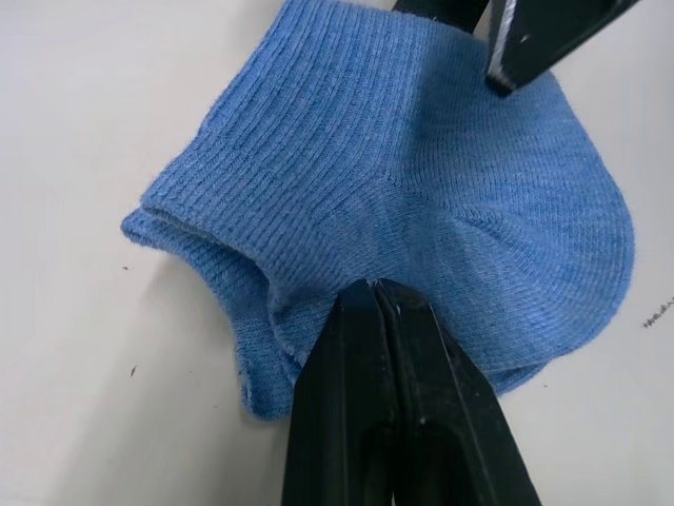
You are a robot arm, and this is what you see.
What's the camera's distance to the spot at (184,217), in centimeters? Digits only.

7

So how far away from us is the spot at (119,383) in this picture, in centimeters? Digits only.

10

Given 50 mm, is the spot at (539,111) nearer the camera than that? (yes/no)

no

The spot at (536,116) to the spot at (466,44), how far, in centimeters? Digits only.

3

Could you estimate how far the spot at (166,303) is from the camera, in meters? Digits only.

0.10

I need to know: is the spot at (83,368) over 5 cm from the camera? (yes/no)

yes

